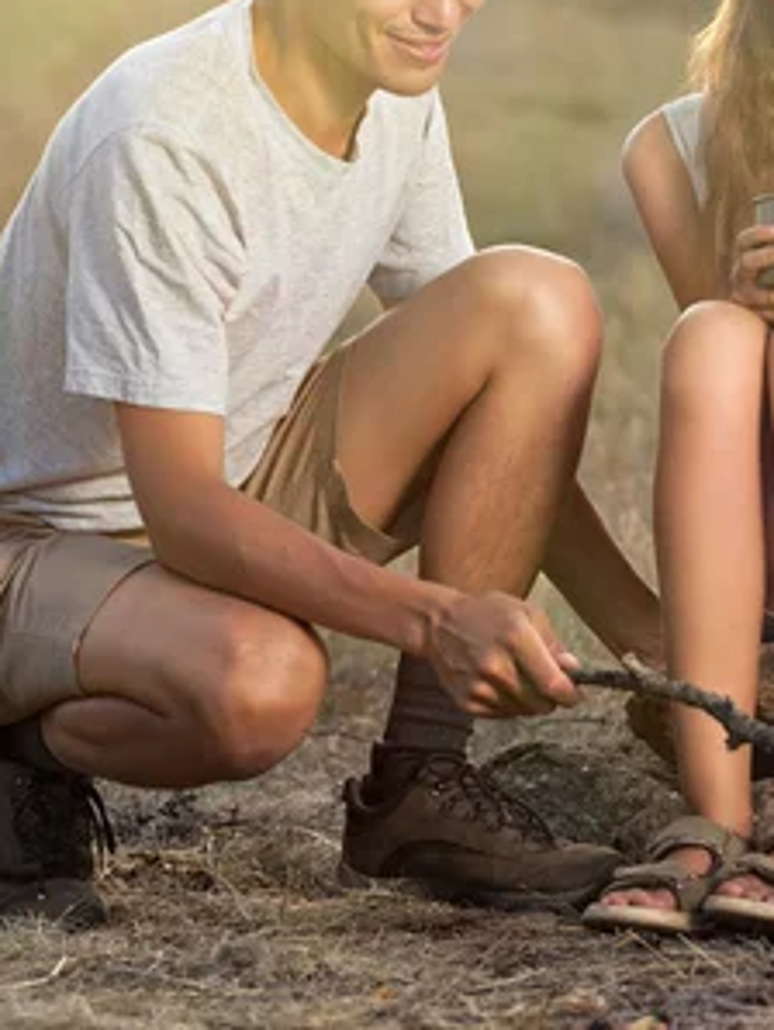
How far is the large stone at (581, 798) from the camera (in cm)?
427.3
